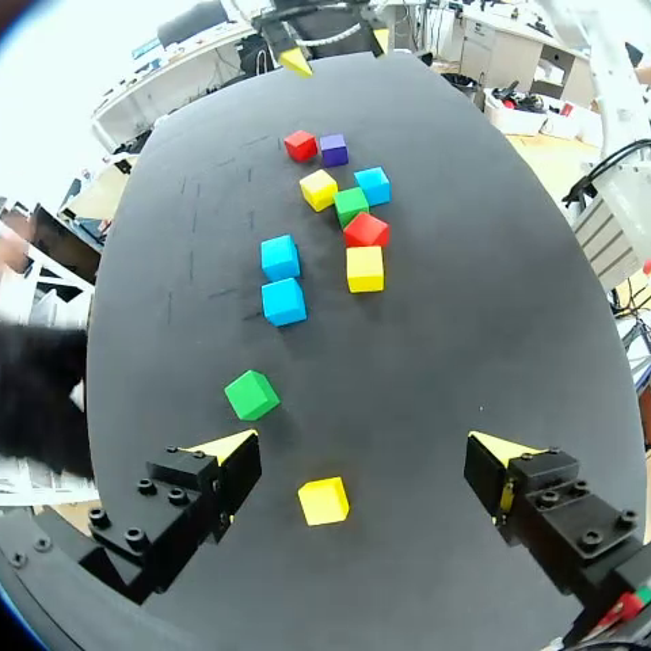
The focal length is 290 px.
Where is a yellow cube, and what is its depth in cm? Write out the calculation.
Location: (365, 267)
Edges: (364, 246), (366, 290)
Size in the image = sqrt((366 - 364)**2 + (290 - 246)**2) = 44 px
Physical size ~ 3.8 cm
Distance = focal length * physical size / size in the image = 290 * 3.8 / 44 = 25.0 cm
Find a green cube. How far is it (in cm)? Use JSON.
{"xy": [350, 202], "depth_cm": 25.9}
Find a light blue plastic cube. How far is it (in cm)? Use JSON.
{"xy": [373, 182], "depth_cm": 26.5}
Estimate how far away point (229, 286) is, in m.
0.28
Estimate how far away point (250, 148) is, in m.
0.35
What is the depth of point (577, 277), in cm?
25.3
